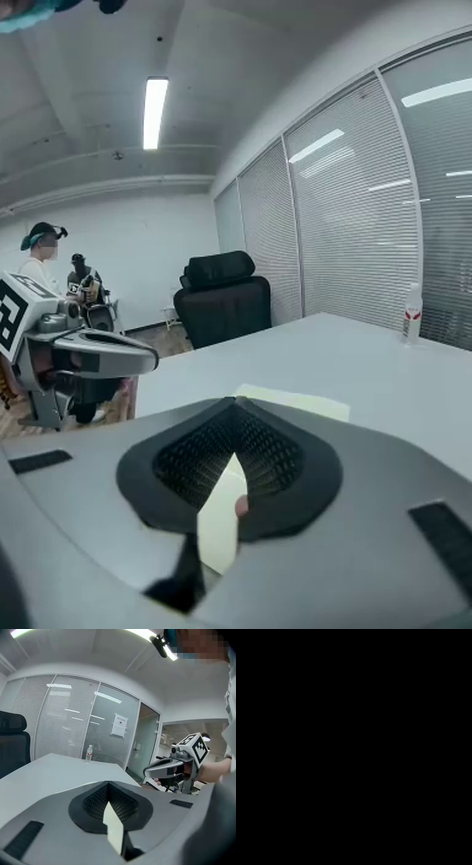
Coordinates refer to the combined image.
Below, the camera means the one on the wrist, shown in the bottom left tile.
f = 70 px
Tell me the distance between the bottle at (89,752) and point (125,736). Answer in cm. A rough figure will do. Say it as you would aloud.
one hundred three centimetres
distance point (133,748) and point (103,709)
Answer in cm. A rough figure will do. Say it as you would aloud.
one hundred eighty-five centimetres
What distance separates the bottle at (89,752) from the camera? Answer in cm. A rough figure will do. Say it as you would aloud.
seventy-six centimetres
